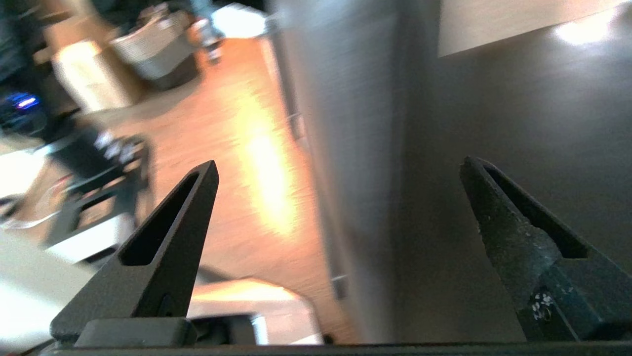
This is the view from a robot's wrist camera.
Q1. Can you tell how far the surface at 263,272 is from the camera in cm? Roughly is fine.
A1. 89 centimeters

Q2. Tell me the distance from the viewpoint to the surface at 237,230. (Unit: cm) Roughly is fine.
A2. 102 centimeters

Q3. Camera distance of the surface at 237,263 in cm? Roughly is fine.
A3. 93 centimeters

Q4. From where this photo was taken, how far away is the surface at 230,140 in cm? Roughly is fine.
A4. 141 centimeters

